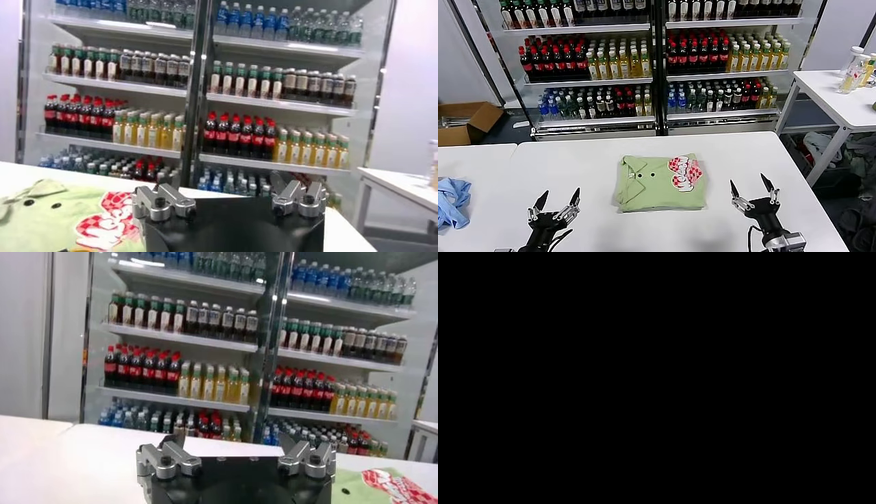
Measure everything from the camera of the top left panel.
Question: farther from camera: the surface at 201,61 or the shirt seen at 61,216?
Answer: The surface at 201,61

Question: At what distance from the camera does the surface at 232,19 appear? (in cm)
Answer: Roughly 134.8 centimeters

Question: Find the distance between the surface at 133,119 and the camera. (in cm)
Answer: Roughly 135.7 centimeters

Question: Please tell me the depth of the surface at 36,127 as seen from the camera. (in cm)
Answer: Roughly 137.7 centimeters

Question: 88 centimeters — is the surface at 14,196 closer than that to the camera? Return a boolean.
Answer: True

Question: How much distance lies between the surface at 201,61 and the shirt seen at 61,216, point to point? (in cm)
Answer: Roughly 99.2 centimeters

